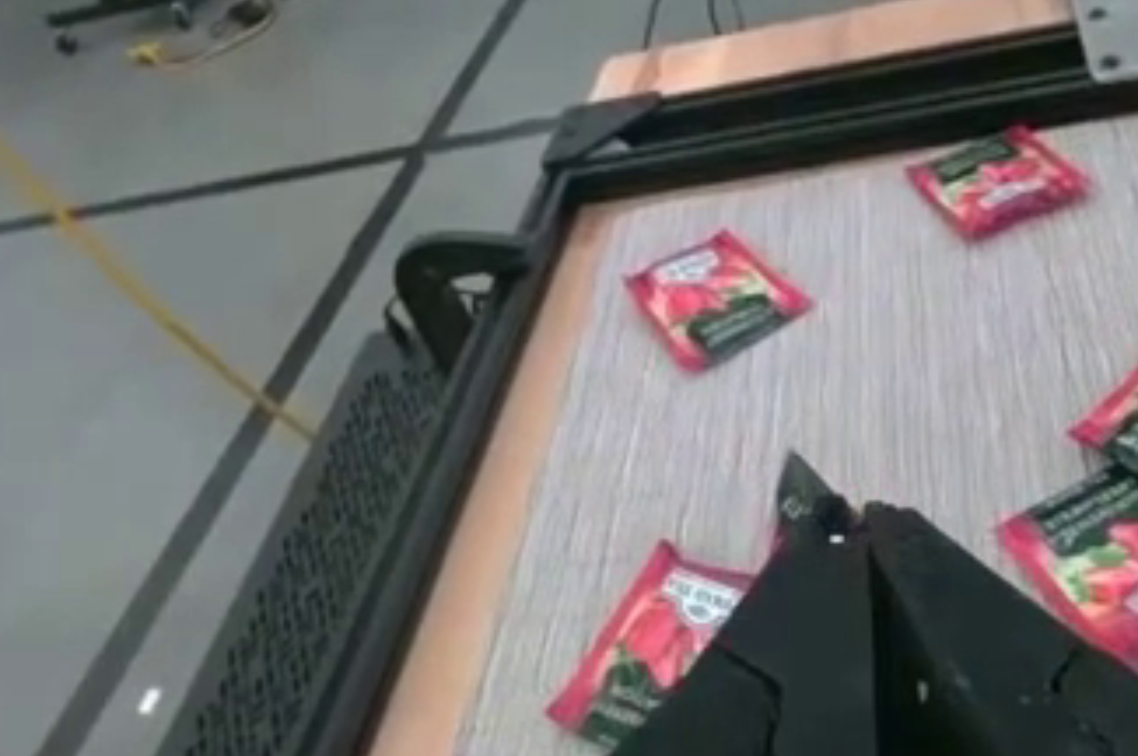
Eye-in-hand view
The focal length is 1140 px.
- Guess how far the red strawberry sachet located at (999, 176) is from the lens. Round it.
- Approx. 54 centimetres.
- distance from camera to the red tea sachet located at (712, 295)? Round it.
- Approx. 53 centimetres.
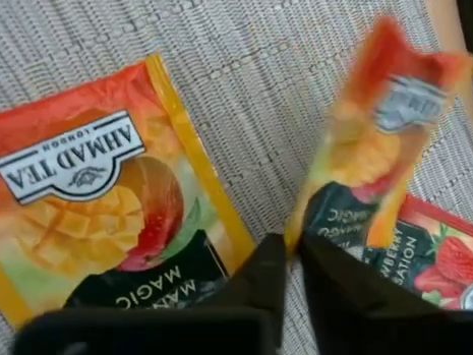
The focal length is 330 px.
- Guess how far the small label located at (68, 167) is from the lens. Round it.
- Approx. 9 centimetres.
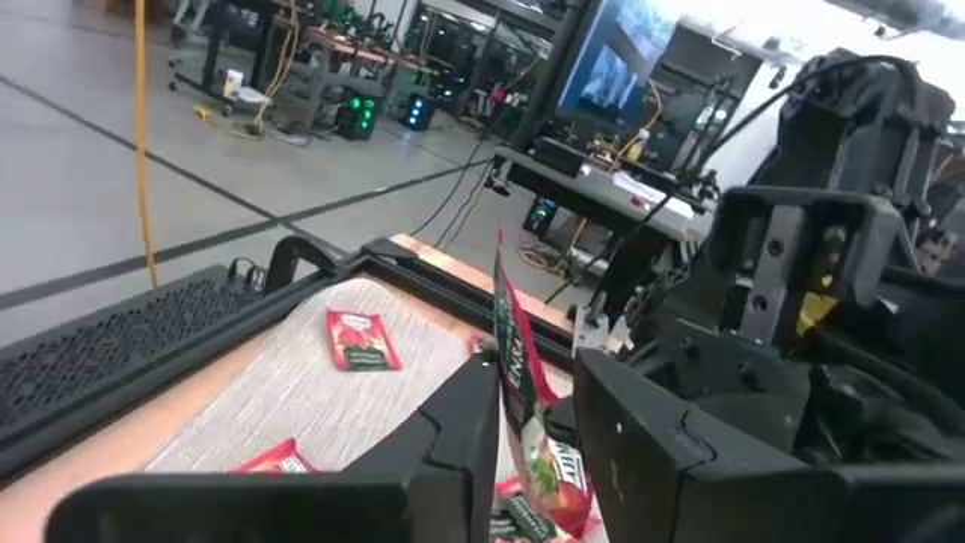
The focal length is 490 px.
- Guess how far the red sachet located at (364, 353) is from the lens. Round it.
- Approx. 45 centimetres.
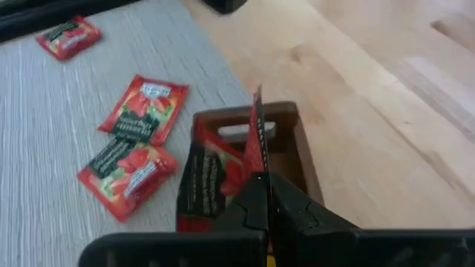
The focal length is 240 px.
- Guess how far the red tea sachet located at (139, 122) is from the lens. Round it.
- Approx. 23 centimetres.
